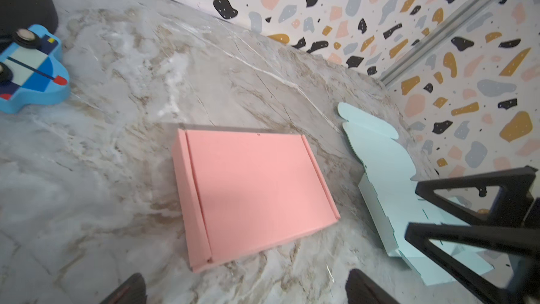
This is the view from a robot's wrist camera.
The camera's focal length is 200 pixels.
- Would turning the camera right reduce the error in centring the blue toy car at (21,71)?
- No.
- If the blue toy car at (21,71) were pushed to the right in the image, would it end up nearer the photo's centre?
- Yes.
